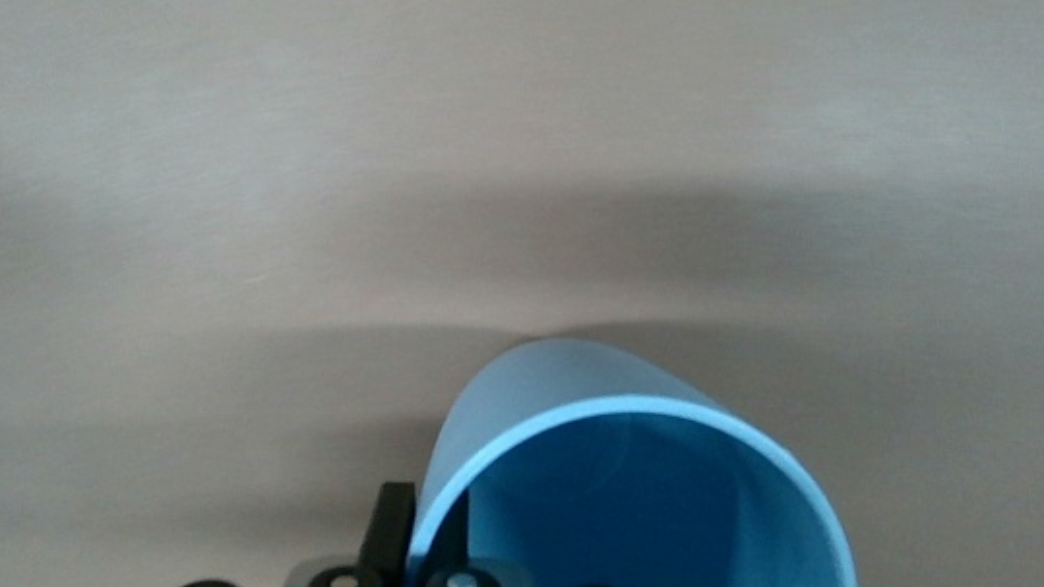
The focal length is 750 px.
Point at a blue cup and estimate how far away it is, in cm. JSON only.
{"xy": [603, 473], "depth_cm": 22.6}
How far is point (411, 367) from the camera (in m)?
0.232
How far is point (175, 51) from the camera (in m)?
0.219
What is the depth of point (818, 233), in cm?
23.1
